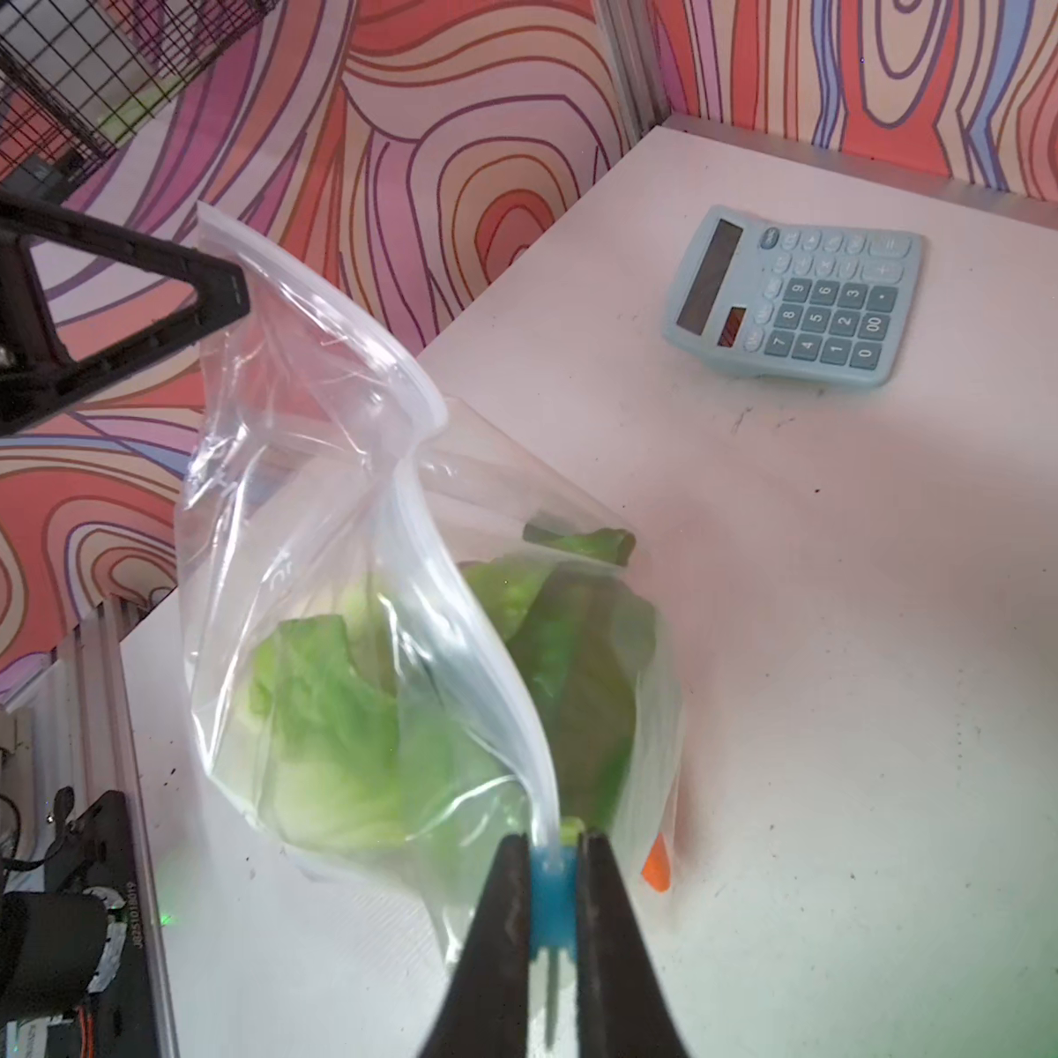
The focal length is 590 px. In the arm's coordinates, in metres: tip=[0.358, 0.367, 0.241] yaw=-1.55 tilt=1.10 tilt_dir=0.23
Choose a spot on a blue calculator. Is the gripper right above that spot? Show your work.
Blue calculator: at (791, 299)
Spot straight below the gripper: (547, 863)
Offset right in the image ≈ 0.097 m
Offset up in the image ≈ 0.322 m
Image right, in the arm's axes = (cos(yaw), sin(yaw)) = (cos(-1.55), sin(-1.55)) = (0.021, -1.000)
Image up, in the arm's axes = (-sin(yaw), cos(yaw)) = (1.000, 0.021)
Move = offset right × image right + offset up × image up = 0.097 × (0.021, -1.000) + 0.322 × (1.000, 0.021) = (0.324, -0.090) m
Target = tip + move = (0.358, 0.367) + (0.324, -0.090) = (0.682, 0.277) m
Distance to move = √(0.324² + (-0.090)²) = 0.336 m
Lined up (within 0.02 m)? 0.336 ≥ 0.02, so no
